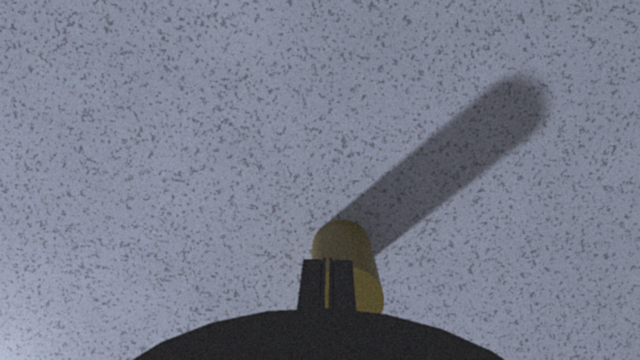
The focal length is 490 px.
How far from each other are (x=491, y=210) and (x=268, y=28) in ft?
0.435

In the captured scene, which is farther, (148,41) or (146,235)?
(146,235)

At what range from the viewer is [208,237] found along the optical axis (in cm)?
23.6

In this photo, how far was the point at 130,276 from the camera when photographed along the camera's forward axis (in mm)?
242

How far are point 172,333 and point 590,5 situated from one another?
248 millimetres

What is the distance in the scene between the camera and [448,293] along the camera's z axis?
0.796ft

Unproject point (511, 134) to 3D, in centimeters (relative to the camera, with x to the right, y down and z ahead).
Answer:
(8.7, -2.1, 22.3)

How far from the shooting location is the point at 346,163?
0.227 meters

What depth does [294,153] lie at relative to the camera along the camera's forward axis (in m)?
0.226

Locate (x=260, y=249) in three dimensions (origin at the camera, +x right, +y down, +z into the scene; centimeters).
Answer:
(-2.9, 3.4, 23.8)

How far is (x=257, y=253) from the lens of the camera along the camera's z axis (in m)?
0.238

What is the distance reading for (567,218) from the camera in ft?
0.762

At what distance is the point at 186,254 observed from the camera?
239mm

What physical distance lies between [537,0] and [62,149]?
0.727 feet

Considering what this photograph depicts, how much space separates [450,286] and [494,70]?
10.5 centimetres

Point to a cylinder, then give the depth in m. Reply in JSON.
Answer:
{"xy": [356, 249], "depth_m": 0.199}

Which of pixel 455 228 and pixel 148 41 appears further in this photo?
pixel 455 228
